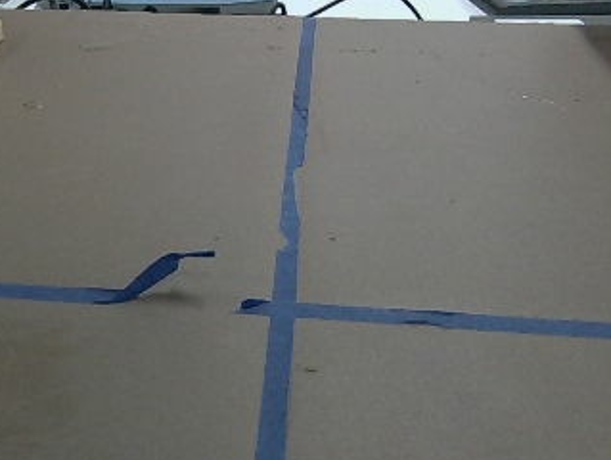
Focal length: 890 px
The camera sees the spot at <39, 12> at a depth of 707 mm.
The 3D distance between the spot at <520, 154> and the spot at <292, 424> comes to 258 mm.
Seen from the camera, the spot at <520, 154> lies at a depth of 515 mm.
